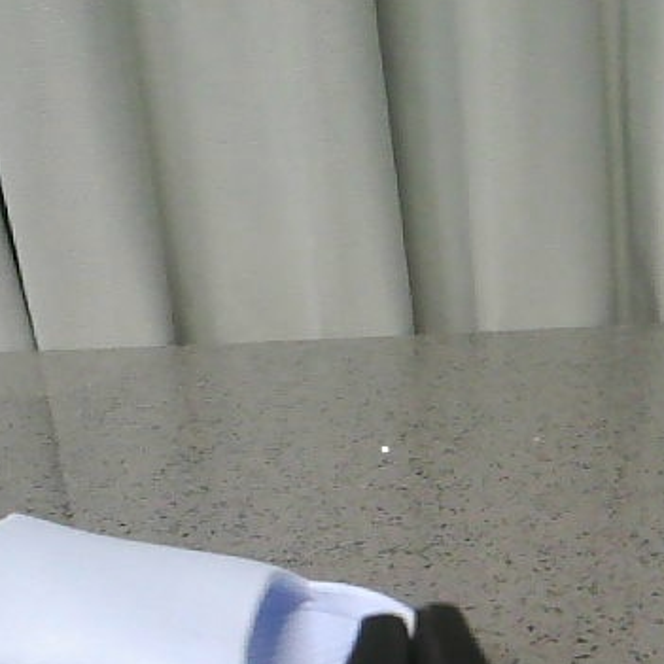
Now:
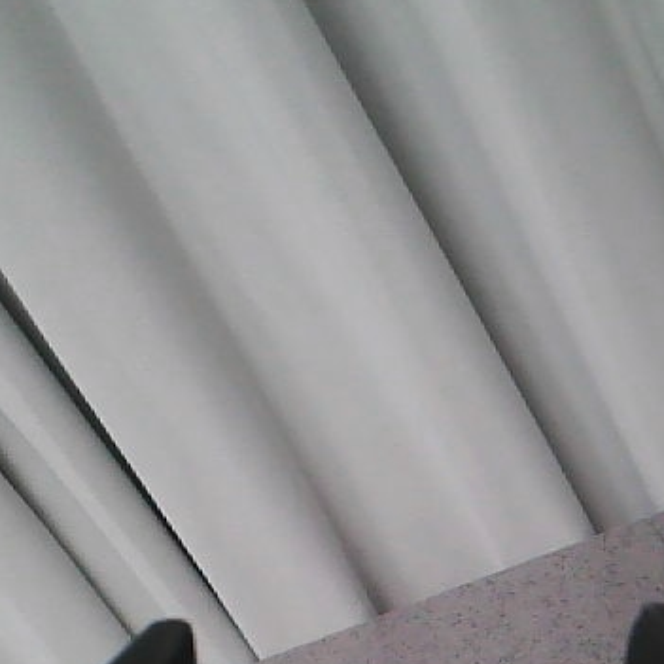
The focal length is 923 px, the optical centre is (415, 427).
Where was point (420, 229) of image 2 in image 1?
out of view
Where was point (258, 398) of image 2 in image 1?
[135, 75]
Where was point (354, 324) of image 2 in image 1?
[259, 31]
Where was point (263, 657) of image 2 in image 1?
[44, 348]
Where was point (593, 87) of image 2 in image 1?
out of view
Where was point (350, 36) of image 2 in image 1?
out of view
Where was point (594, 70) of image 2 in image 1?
out of view
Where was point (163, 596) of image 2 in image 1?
out of view
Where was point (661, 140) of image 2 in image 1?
out of view
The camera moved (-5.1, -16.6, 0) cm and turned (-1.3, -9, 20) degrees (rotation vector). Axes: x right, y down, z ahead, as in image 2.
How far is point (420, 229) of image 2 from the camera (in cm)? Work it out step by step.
In image 1: out of view, so can't triangulate
Estimated depth ≈ 57.8 cm
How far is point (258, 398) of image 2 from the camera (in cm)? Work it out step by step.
In image 1: (135, 75)
Lens distortion: small
Corrected for the turn = (135, 75) rotated by (1.3, 9, -20) degrees = (181, 156)
Shift in y = 156 - 398 = -242 px
Pixels from centre = 156 - 427 = -271 px
Depth = (focal length * move down - pixels from centre * move ahead) / shift = (923 * (-16.6) - (-271) * 0) / (-242) = (-15321.8 - 0) / (-242) = -15321.8 / (-242) = 63.3 cm
